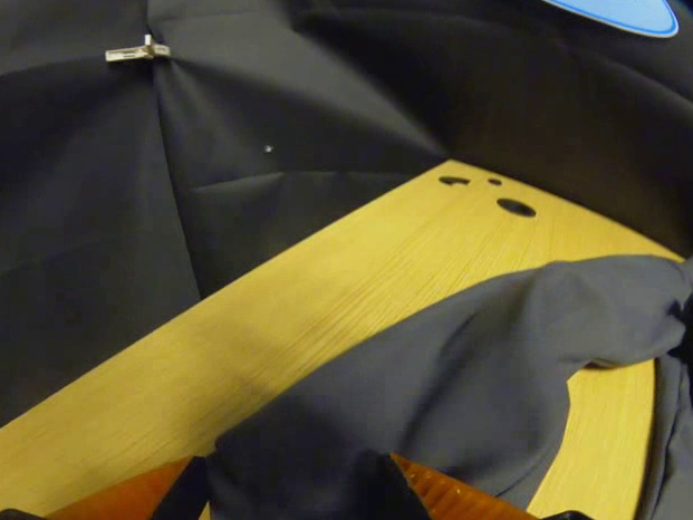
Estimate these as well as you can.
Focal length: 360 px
Input: Tell me how far it is between the surface at (402, 176) and the surface at (321, 247). Answer in cm.
Output: 33.6 centimeters
Input: Which one is farther, camera-wise: the surface at (402, 176) or the surface at (416, 261)?
Output: The surface at (402, 176)
Input: Find the depth of the surface at (247, 247). Answer in cm.
Output: 59.1 centimeters
